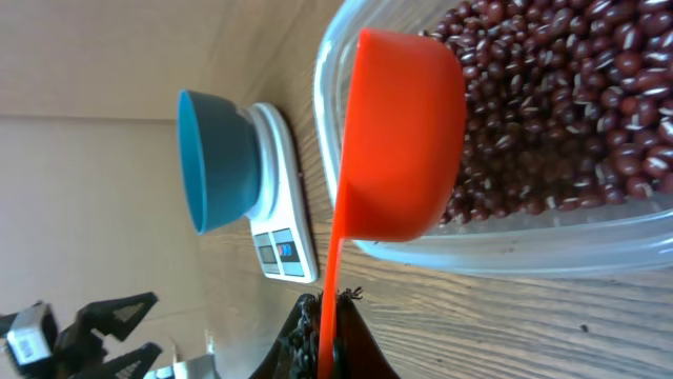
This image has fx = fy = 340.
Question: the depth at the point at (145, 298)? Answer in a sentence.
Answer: The point at (145, 298) sits 0.44 m from the camera.

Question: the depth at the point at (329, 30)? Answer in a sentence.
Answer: The point at (329, 30) sits 0.16 m from the camera.

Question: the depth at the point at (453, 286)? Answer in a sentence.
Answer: The point at (453, 286) sits 0.21 m from the camera.

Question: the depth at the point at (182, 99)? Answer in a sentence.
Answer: The point at (182, 99) sits 0.40 m from the camera.

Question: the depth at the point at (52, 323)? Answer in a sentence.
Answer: The point at (52, 323) sits 0.36 m from the camera.

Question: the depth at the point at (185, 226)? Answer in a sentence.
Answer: The point at (185, 226) sits 1.09 m from the camera.

